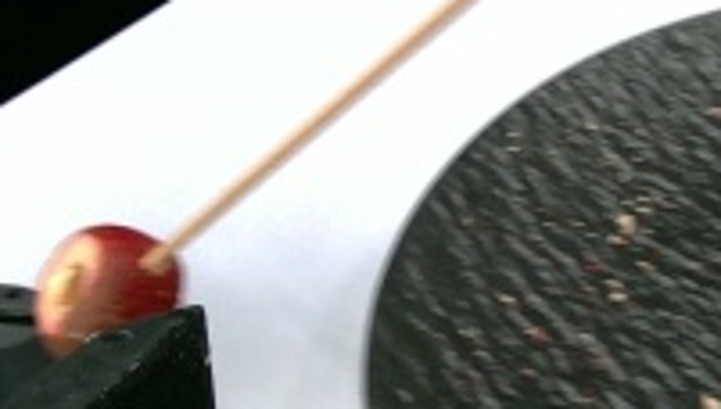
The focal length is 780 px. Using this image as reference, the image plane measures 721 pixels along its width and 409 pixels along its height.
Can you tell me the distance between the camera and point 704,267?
185 millimetres

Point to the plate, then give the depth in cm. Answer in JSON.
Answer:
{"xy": [611, 403], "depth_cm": 16.8}

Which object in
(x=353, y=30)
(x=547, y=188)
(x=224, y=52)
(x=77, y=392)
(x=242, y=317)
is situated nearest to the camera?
(x=77, y=392)

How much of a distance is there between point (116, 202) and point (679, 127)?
0.23 metres

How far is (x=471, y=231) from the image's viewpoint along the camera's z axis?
218mm

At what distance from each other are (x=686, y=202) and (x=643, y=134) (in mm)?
29

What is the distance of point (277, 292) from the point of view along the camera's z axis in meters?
0.27

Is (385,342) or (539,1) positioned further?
(539,1)

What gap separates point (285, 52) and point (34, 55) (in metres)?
0.42

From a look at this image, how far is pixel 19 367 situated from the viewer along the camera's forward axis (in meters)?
0.17

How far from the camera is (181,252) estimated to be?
30.5 cm

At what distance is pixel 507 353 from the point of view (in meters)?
0.19

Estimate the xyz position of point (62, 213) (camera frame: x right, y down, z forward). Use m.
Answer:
(-0.125, 0.005, 0.365)

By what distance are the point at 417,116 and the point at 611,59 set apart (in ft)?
0.28

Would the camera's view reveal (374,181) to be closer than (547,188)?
No

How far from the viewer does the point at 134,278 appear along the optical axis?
15.8 centimetres

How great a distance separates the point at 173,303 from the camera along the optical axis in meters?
0.17

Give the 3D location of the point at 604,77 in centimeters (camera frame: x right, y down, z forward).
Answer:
(7.6, -4.0, 23.8)
